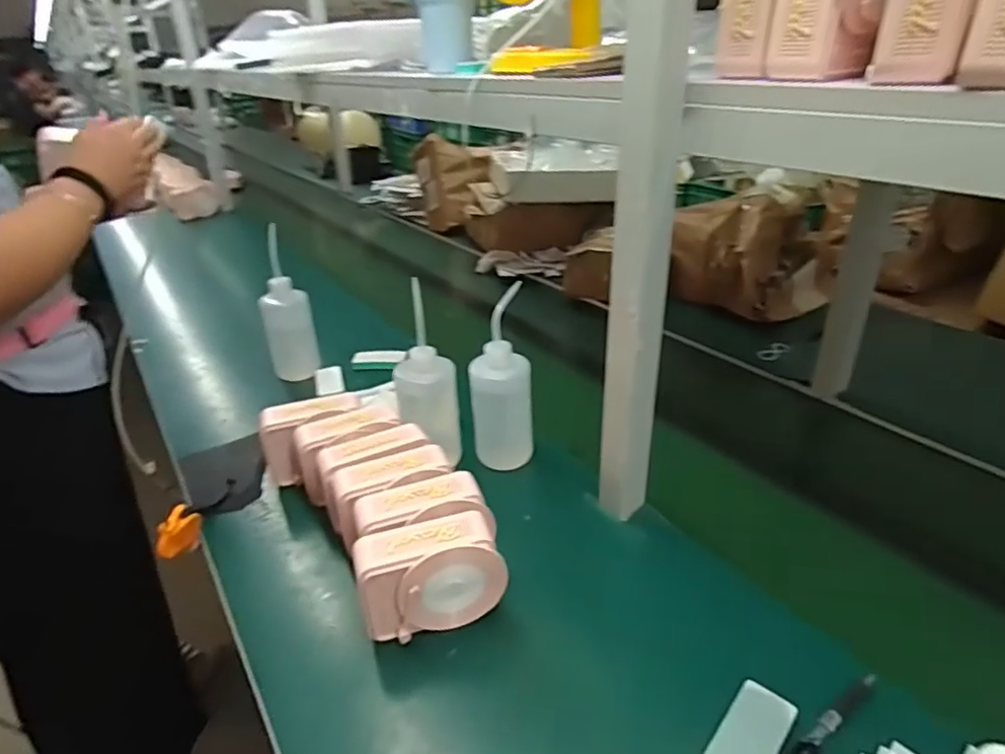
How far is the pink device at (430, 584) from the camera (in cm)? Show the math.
Endpoints: (358, 595), (505, 560)
Actual size ≈ 14.3 cm
Size in pixels = √((505 − 358)² + (595 − 560)²) = 151 px
Focal length ≈ 610 px
Depth = focal length × actual size / size in pixels = 610 × 14.3 / 151 = 57.8 cm
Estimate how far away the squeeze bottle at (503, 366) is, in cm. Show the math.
Endpoints: (503, 294), (519, 469)
Actual size ≈ 22.4 cm
Size in pixels = √((519 − 503)² + (469 − 294)²) = 176 px
Depth = focal length × actual size / size in pixels = 610 × 22.4 / 176 = 77.6 cm
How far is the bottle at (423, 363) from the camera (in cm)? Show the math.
Endpoints: (413, 277), (454, 466)
Actual size ≈ 24.3 cm
Size in pixels = √((454 − 413)² + (466 − 277)²) = 193 px
Depth = focal length × actual size / size in pixels = 610 × 24.3 / 193 = 76.8 cm
